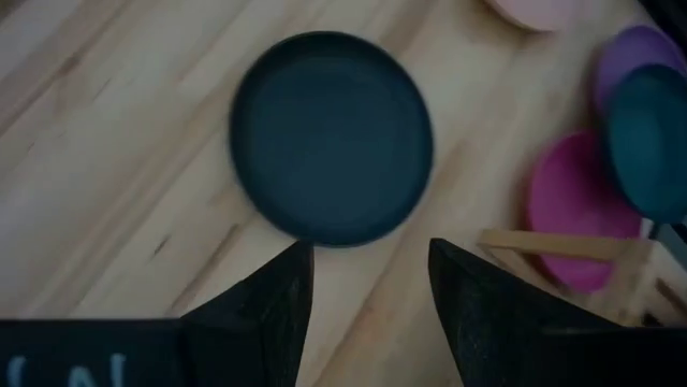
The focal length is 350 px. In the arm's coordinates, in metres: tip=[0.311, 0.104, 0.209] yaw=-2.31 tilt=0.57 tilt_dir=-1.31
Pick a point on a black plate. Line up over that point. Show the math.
Black plate: pixel (330, 127)
Spot straight below the gripper: (278, 246)
Offset right in the picture ~ 0.045 m
Offset up in the picture ~ 0.114 m
Picture right, in the arm's axes = (cos(yaw), sin(yaw)) = (cos(-2.31), sin(-2.31)) = (-0.674, -0.739)
Picture up, in the arm's axes = (-sin(yaw), cos(yaw)) = (0.739, -0.674)
Move = offset right * picture right + offset up * picture up = 0.045 * (-0.674, -0.739) + 0.114 * (0.739, -0.674) = (0.054, -0.110) m
Target = tip + move = (0.311, 0.104) + (0.054, -0.110) = (0.365, -0.006) m
Length of the move = sqrt(0.054**2 + (-0.110)**2) = 0.123 m
Lined up to begin with (within 0.02 m)? 0.123 >= 0.02, so no
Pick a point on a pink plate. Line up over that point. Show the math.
Pink plate: pixel (578, 208)
Spot straight below the gripper: (278, 246)
Offset right in the picture ~ 0.382 m
Offset up in the picture ~ 0.046 m
Picture right, in the arm's axes = (cos(yaw), sin(yaw)) = (cos(-2.31), sin(-2.31)) = (-0.674, -0.739)
Picture up, in the arm's axes = (-sin(yaw), cos(yaw)) = (0.739, -0.674)
Move = offset right * picture right + offset up * picture up = 0.382 * (-0.674, -0.739) + 0.046 * (0.739, -0.674) = (-0.223, -0.313) m
Target = tip + move = (0.311, 0.104) + (-0.223, -0.313) = (0.088, -0.209) m
Length of the move = sqrt((-0.223)**2 + (-0.313)**2) = 0.384 m
Lined up to begin with (within 0.02 m)? 0.384 >= 0.02, so no
